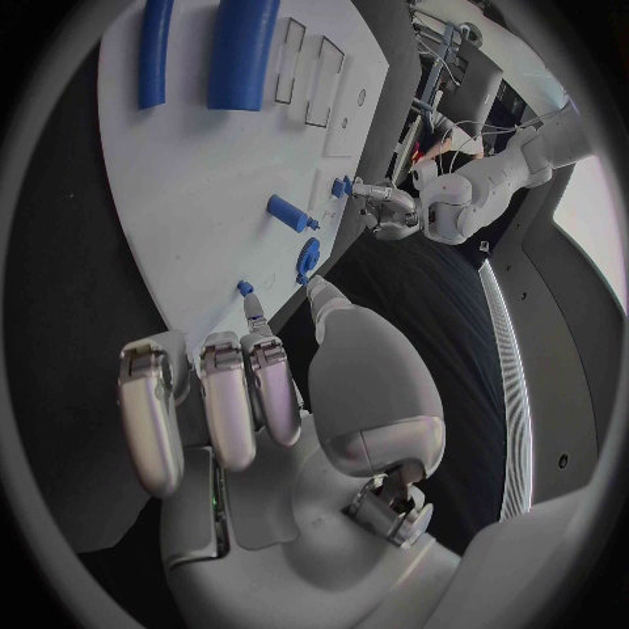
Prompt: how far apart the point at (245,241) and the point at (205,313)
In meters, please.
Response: Approximately 0.066 meters

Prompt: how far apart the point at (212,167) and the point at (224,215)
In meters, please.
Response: Approximately 0.032 meters

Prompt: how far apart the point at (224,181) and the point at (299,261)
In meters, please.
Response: Approximately 0.199 meters

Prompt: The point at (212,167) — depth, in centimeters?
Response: Approximately 9.8 centimeters

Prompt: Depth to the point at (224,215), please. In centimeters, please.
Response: Approximately 12.1 centimeters

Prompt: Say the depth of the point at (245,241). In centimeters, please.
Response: Approximately 15.4 centimeters

